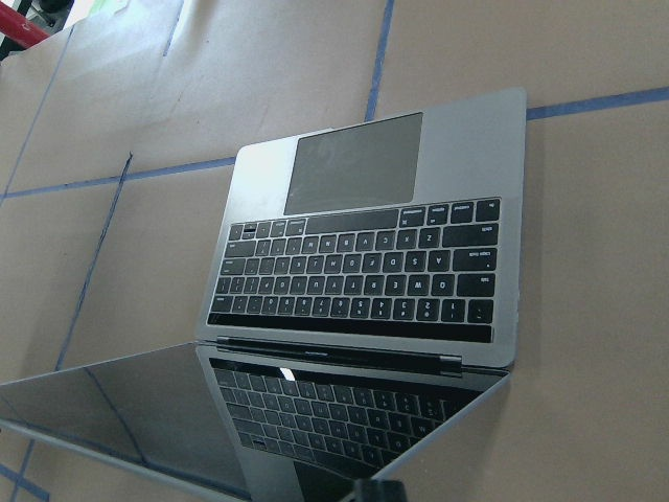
What distance separates the laptop at <365, 272> from the camera in cm? Tell me briefly. Answer: 38.9 centimetres, roughly.
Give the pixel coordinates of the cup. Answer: This photo doesn't show any cup.
